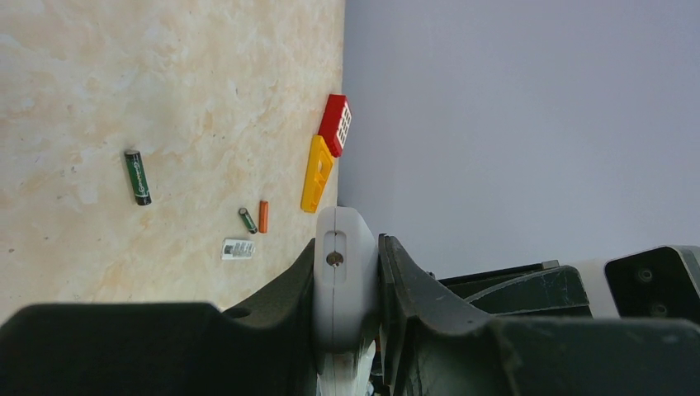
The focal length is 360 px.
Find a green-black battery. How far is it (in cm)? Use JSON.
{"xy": [137, 177], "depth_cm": 26.9}
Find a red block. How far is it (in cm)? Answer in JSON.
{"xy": [335, 124], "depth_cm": 64.1}
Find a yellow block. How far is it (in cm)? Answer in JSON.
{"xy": [317, 173], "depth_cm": 63.7}
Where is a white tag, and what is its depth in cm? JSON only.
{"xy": [238, 249], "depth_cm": 43.8}
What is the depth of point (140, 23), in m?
0.259
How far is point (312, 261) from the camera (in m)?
0.116
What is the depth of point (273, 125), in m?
0.476
